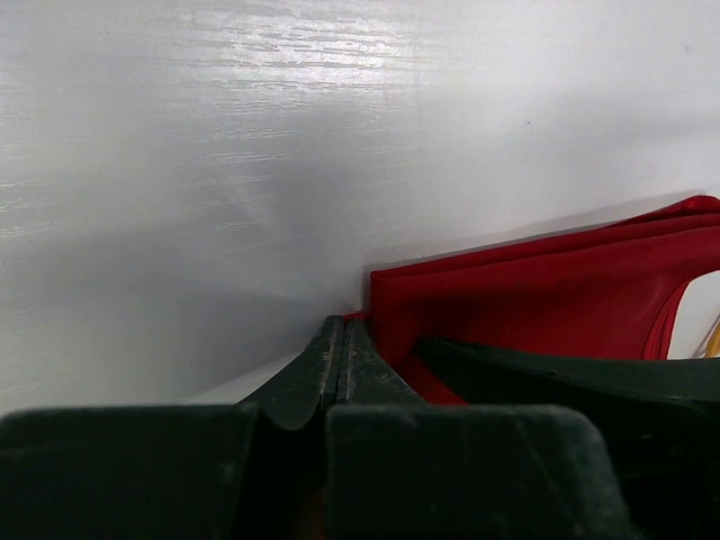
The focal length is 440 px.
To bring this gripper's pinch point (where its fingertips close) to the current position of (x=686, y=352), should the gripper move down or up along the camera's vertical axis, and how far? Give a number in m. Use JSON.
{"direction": "down", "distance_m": 0.044}

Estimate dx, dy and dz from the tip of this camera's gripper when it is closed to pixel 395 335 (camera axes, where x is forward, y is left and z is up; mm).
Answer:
(4, -17, -5)

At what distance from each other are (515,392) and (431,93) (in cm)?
9.2

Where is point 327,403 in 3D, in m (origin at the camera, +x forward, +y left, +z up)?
(0.078, 0.006, -0.023)

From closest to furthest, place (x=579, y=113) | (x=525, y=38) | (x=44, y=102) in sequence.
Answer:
(x=44, y=102), (x=525, y=38), (x=579, y=113)

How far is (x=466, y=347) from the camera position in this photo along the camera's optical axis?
14.9 centimetres

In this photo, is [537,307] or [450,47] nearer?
[450,47]

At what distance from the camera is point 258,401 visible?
0.079m

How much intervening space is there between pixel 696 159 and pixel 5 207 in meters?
0.290

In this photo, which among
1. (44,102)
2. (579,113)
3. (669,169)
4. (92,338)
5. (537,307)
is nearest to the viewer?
(44,102)

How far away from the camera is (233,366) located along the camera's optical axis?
135 mm

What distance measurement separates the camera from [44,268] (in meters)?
0.098

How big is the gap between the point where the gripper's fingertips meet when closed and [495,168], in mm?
77

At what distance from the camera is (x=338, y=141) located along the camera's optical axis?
12.2cm

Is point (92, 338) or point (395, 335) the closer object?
point (92, 338)

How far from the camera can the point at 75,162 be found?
93 mm

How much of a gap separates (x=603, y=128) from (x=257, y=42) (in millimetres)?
146

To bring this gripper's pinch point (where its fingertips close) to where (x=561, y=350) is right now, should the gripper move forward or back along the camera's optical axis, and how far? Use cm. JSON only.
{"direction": "forward", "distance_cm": 6.4}

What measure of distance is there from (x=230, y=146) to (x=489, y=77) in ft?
0.280

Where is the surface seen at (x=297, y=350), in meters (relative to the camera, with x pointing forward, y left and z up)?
(0.145, 0.022, -0.024)

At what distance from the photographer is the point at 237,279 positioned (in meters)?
0.124

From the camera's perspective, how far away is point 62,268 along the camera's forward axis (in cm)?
10.0

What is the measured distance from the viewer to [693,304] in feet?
1.025

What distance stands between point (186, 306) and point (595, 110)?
167 mm

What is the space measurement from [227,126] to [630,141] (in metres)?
0.175

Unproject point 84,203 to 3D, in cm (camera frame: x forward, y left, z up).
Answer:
(9.7, 6.2, 1.6)

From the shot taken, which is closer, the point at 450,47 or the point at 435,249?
the point at 450,47
